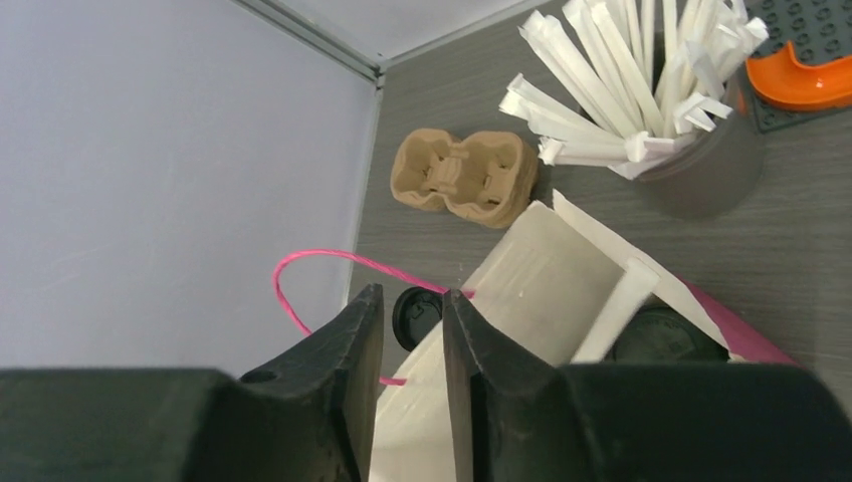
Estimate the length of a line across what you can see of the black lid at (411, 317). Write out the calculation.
True size: about 8.6 cm
Edge pixels: (395, 335), (434, 292)
Size in the image = sqrt((434 - 395)^2 + (335 - 292)^2) = 58 px
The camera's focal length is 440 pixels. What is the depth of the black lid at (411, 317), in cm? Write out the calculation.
Depth = focal length * true size / size in the image = 440 * 8.6 / 58 = 65.2 cm
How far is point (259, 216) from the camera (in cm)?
72.6
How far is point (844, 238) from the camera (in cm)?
33.6
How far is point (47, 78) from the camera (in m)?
0.530
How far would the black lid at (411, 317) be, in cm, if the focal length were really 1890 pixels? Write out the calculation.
Depth = focal length * true size / size in the image = 1890 * 8.6 / 58 = 280.2 cm
